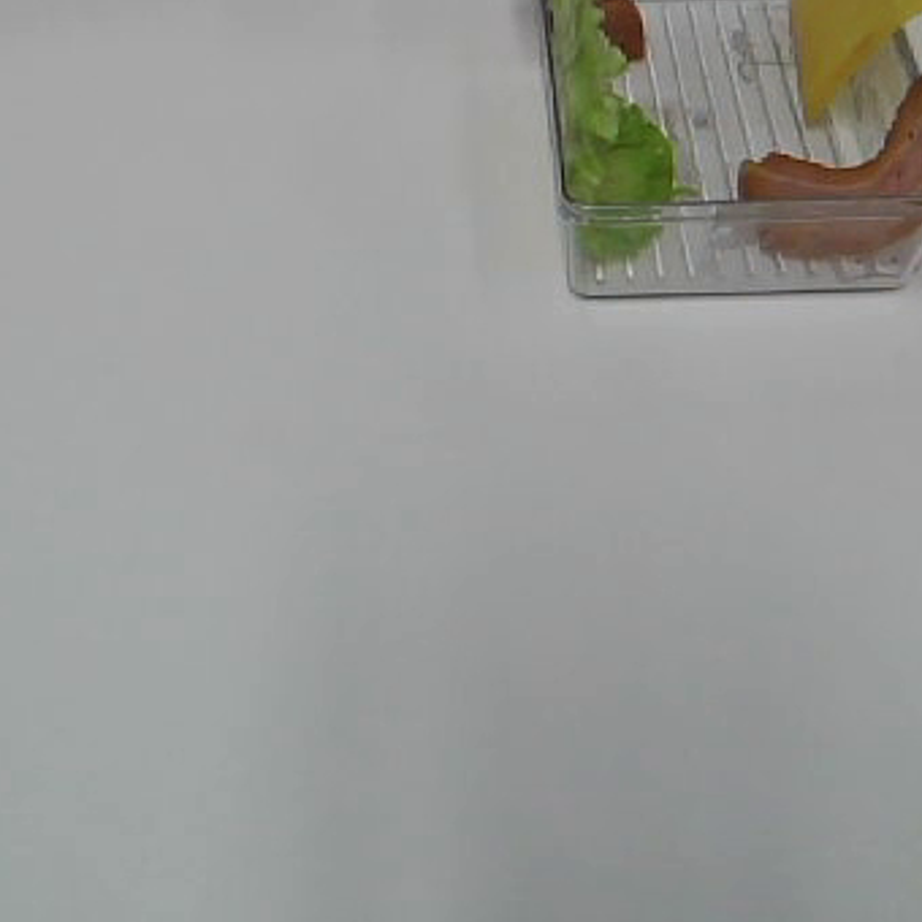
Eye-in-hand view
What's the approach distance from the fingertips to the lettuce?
~368 millimetres
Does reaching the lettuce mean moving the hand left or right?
right
